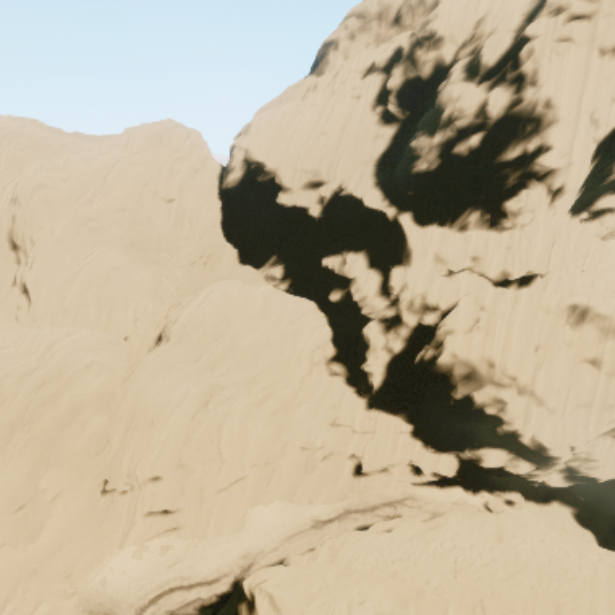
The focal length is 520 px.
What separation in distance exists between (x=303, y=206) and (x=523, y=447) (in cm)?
2865

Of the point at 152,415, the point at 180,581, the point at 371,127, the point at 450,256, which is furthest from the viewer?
the point at 371,127

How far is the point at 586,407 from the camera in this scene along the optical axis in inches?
1531

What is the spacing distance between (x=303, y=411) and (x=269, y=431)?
4.38 m

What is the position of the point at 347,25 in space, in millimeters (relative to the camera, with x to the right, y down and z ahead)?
(3959, -28696, 55316)

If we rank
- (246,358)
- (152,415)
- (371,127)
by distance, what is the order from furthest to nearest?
(371,127) > (246,358) > (152,415)

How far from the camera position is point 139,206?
172 feet

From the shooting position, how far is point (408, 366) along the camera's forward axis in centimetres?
4102

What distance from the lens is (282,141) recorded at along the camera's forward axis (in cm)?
5181

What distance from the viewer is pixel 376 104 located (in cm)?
4988

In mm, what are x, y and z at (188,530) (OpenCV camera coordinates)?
(-8611, 16101, 36087)

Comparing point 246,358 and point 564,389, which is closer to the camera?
point 564,389

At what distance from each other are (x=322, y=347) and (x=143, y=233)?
69.6 feet

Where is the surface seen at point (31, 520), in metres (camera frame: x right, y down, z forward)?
(-17.57, 13.56, 31.55)

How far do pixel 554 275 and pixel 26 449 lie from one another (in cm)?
3911

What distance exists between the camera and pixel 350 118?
50.5m

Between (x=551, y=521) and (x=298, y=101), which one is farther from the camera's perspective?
(x=298, y=101)

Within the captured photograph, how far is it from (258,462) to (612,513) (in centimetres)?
2889

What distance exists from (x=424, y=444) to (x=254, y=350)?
16.3m

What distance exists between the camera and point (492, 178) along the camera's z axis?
38.9 meters

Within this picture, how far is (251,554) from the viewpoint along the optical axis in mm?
35311

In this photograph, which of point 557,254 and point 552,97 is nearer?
point 552,97

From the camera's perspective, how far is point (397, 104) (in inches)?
1891
